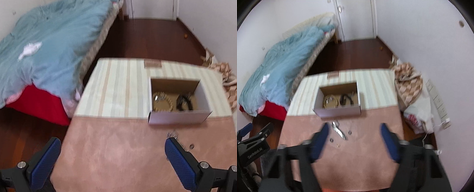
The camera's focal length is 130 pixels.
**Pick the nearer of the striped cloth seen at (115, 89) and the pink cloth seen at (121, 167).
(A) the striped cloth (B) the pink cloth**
B

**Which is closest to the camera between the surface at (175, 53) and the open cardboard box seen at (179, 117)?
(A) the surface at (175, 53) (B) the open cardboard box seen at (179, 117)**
B

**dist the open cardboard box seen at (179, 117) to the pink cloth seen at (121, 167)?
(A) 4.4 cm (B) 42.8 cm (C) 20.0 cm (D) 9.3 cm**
C

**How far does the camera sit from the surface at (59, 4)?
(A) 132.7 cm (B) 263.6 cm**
A

